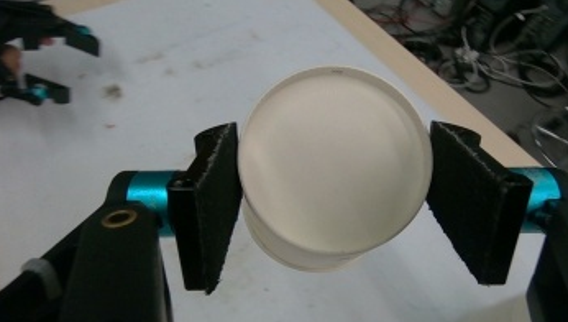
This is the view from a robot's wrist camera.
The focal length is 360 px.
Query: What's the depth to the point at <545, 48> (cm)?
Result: About 141.0 cm from the camera.
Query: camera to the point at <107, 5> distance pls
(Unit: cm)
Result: Maybe 56.1 cm.
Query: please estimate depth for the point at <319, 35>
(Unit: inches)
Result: Roughly 21.1 in from the viewpoint.
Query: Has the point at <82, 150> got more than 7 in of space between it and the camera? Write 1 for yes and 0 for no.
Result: 1
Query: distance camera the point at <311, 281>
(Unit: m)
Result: 0.337 m.
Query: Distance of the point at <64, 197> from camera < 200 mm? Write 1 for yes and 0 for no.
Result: 0
